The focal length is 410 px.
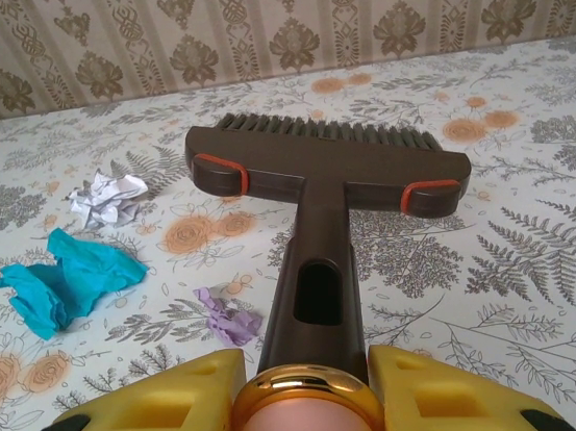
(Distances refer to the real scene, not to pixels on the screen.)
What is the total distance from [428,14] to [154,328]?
1.630ft

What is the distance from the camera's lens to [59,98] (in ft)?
2.00

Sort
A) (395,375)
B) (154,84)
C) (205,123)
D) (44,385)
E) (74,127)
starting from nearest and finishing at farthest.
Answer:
1. (395,375)
2. (44,385)
3. (205,123)
4. (74,127)
5. (154,84)

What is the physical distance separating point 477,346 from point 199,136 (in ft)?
0.67

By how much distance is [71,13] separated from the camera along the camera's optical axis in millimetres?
525

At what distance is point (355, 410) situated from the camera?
0.07 m

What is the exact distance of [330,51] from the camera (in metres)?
0.56

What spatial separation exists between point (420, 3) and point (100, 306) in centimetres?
50.3

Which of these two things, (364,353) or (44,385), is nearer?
(364,353)

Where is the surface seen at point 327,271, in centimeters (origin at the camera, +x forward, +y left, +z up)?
(11.5, -1.1, -1.6)

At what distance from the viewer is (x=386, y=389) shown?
7.0cm

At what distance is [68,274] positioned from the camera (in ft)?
1.06

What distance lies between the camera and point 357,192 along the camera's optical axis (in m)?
0.18

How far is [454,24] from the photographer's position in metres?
0.53

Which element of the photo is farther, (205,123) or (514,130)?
(205,123)

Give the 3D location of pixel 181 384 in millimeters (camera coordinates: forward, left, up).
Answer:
(75, 19, -31)

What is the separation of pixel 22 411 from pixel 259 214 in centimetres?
21.6

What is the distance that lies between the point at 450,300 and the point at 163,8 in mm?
489

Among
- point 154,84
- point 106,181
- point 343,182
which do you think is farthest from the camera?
point 154,84

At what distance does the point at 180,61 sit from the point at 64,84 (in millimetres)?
180

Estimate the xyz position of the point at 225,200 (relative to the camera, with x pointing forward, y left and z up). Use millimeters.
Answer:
(381, 58, 14)

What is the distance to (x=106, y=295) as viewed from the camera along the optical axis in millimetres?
324

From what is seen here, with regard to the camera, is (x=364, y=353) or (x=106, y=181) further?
(x=106, y=181)
